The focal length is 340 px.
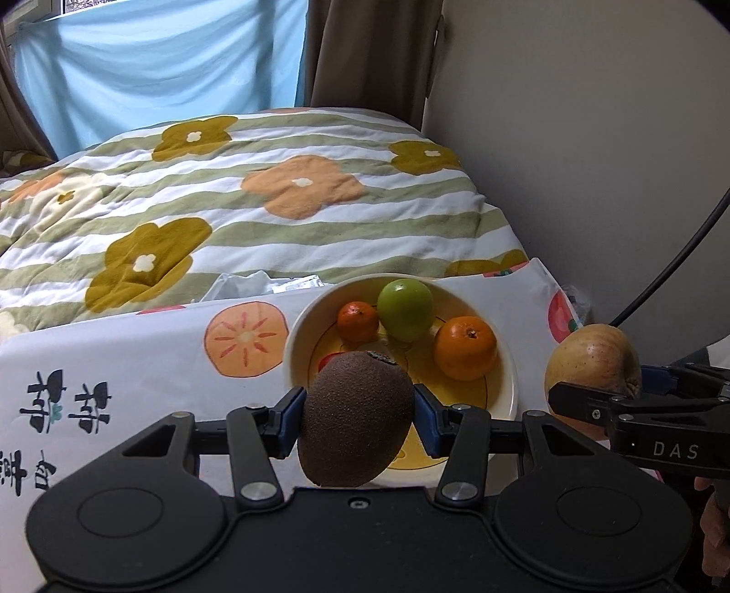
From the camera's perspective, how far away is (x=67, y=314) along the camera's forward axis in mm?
489

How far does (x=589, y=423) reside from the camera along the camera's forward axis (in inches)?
5.27

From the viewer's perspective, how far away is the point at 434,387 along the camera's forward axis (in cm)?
29.3

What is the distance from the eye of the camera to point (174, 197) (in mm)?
699

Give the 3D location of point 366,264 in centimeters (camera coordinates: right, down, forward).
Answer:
(1.3, -9.6, 63.2)

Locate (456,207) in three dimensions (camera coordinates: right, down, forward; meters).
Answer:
(0.230, -0.258, 0.758)

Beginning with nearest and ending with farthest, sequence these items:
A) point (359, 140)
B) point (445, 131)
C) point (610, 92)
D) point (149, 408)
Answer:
point (149, 408)
point (610, 92)
point (359, 140)
point (445, 131)

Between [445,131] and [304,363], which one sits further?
[445,131]

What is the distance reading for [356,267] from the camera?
2.055ft

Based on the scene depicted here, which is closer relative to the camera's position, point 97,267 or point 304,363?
point 304,363

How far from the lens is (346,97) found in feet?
3.91

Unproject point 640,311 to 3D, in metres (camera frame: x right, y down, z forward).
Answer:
(0.651, -0.010, 0.589)

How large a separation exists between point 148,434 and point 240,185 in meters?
0.78

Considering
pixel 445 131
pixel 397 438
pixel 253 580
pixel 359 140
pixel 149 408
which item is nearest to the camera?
pixel 253 580

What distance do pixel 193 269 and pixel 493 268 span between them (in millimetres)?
584

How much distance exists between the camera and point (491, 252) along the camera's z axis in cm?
68.4

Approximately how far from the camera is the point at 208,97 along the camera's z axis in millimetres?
1110

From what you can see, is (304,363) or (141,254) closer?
(304,363)

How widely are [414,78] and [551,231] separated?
2.813 feet

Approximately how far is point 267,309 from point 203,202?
51.3 centimetres

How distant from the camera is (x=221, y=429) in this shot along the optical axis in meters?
0.10

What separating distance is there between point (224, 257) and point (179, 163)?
469mm

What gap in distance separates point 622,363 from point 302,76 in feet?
4.83
